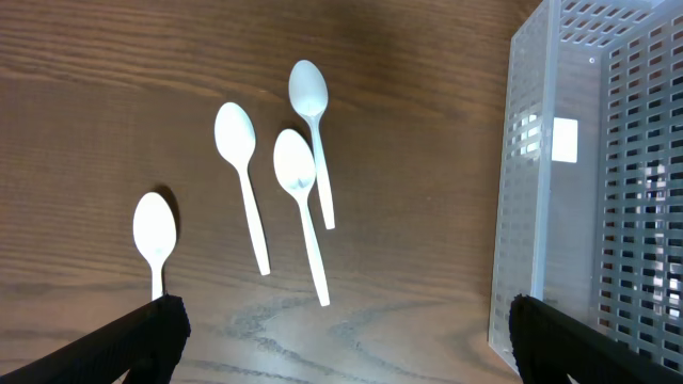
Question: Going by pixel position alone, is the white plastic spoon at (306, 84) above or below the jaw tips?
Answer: above

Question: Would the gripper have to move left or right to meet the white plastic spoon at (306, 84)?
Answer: left

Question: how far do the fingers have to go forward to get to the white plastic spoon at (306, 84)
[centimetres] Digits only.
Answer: 27.8

